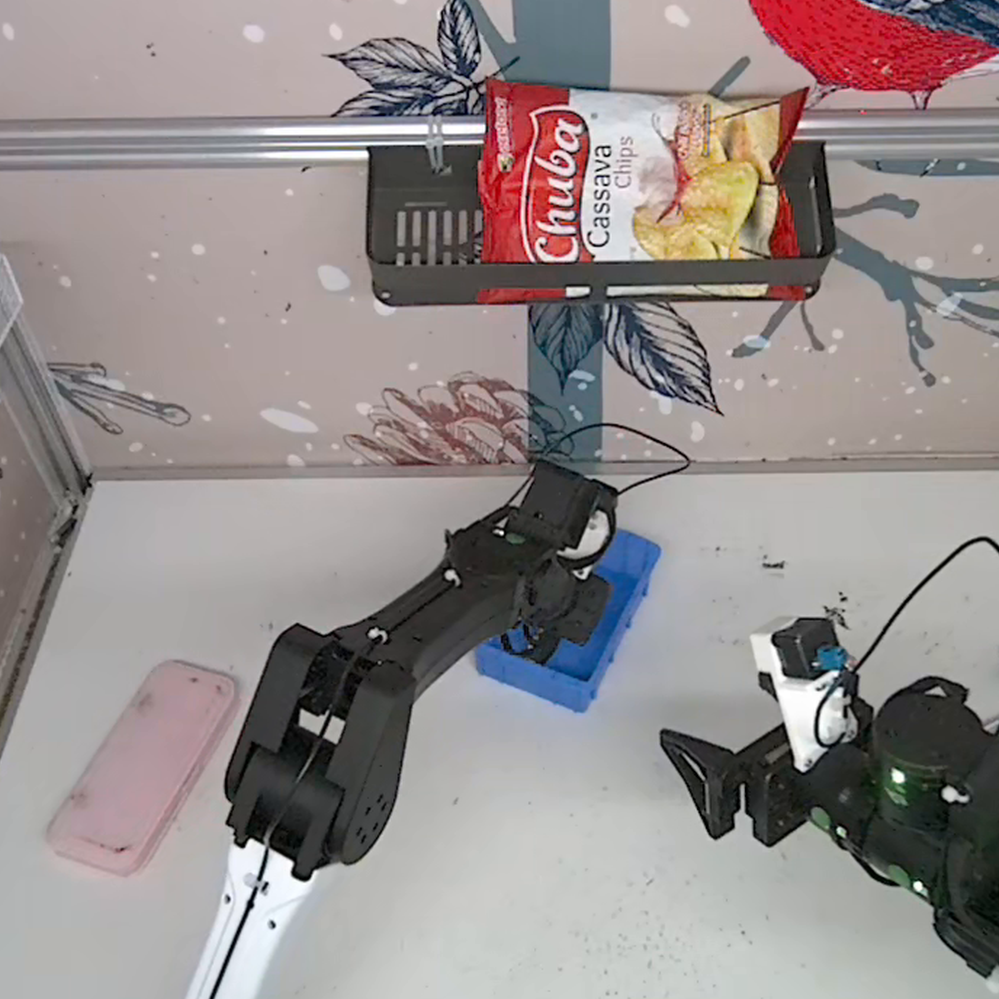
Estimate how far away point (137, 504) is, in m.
1.232
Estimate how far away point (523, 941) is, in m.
0.889
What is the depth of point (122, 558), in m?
1.161
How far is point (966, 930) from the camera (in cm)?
56.4
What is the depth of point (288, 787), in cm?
63.7
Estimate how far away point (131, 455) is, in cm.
125.4
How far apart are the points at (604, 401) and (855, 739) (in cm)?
61.2
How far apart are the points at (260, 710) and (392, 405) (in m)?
0.625
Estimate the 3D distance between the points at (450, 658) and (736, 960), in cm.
37.8
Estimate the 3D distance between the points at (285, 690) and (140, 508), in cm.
67.1
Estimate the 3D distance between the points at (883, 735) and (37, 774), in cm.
77.1
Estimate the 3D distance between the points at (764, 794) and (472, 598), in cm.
23.8
